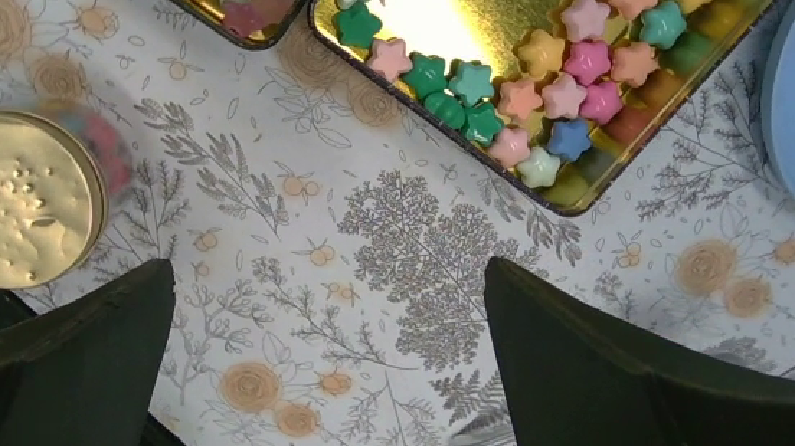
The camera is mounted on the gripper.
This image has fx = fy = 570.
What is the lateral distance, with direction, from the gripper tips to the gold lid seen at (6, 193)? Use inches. Left: 5.7in
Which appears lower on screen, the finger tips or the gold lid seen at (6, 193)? The finger tips
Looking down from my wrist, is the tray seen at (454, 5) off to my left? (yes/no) No
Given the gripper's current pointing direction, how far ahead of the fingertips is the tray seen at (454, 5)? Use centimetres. 18.5cm
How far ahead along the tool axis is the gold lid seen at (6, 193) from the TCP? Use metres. 0.081m
